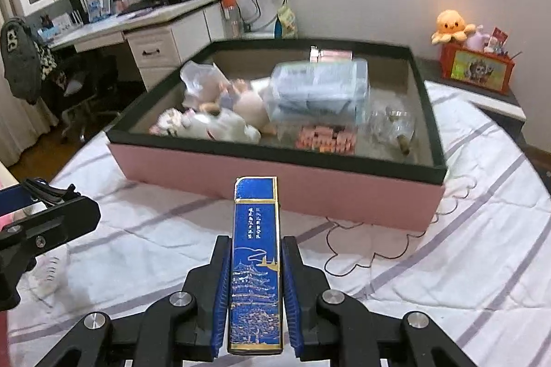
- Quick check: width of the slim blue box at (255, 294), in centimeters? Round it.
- 2 centimeters
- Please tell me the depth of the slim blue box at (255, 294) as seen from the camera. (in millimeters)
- 92 millimeters
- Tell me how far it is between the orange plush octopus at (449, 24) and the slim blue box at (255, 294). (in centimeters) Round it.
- 126 centimeters
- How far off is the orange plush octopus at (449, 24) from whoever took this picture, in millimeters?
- 826 millimeters
